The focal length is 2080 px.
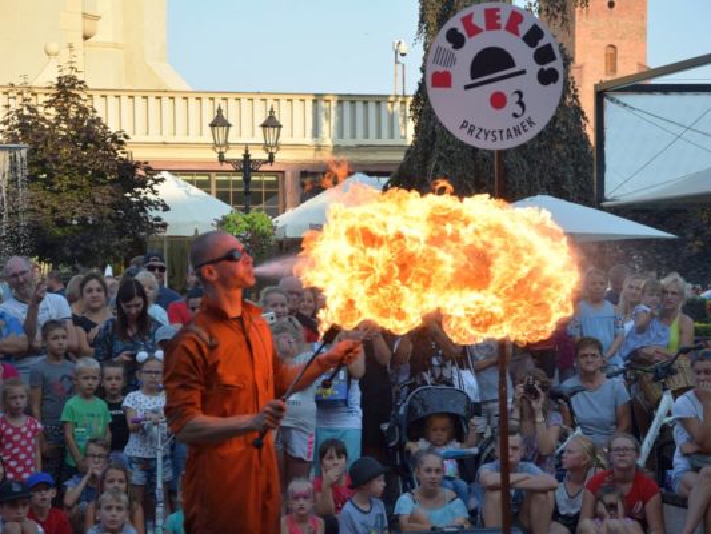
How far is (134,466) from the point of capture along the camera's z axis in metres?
13.8

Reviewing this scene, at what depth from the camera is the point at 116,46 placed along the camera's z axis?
149 ft

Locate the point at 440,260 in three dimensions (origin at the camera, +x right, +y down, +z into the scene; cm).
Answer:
(39, -3, 950)

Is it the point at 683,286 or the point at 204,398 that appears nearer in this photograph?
the point at 204,398

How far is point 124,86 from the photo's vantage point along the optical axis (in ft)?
150

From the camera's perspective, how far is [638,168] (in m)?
16.8

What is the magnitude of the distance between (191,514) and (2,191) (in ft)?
67.0

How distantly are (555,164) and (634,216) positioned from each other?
42.7 ft

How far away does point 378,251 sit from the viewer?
9298mm

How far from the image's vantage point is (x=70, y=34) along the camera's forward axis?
42.8m

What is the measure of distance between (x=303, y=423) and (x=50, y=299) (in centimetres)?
244

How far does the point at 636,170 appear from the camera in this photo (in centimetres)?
1679

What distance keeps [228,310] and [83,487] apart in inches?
202

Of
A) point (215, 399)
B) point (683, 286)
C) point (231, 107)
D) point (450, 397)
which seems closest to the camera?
point (215, 399)

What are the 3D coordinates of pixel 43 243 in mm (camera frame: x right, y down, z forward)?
(-4430, -331, 29522)

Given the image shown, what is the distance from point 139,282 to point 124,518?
2.37 meters

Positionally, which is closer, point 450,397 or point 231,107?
point 450,397

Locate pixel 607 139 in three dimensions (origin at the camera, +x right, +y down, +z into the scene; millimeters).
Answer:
(1996, -1009, 16477)

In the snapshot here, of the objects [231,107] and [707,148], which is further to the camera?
[231,107]

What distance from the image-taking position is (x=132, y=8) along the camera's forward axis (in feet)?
151

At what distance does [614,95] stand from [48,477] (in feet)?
19.6

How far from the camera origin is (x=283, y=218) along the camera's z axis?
27508 mm

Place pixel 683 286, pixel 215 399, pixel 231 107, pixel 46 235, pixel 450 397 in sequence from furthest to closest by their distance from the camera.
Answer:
pixel 231 107
pixel 46 235
pixel 683 286
pixel 450 397
pixel 215 399
